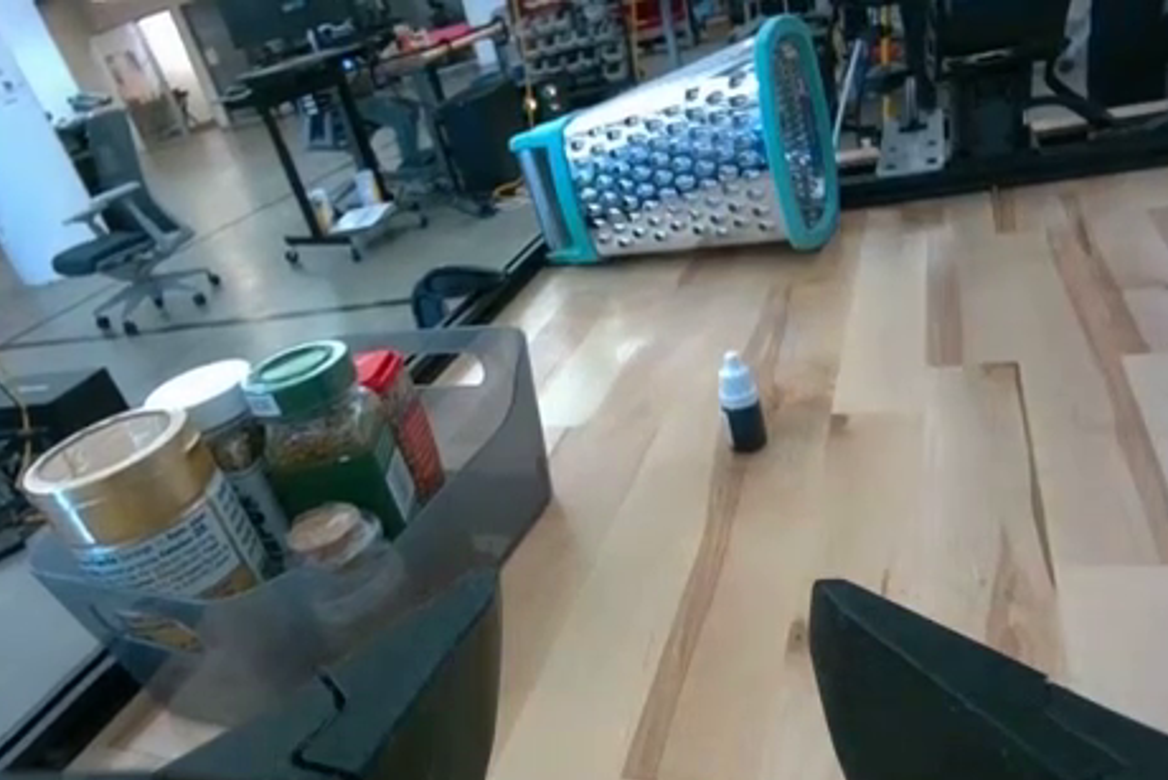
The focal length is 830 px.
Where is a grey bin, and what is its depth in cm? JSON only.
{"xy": [262, 636], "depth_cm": 26.7}
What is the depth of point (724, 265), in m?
0.62
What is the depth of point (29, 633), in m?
2.05
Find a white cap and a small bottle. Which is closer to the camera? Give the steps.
White cap: pixel (201, 392), depth ≈ 33.0 cm
Small bottle: pixel (737, 384), depth ≈ 39.0 cm
Comparison: 33.0 < 39.0
Answer: white cap
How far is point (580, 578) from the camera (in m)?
0.35
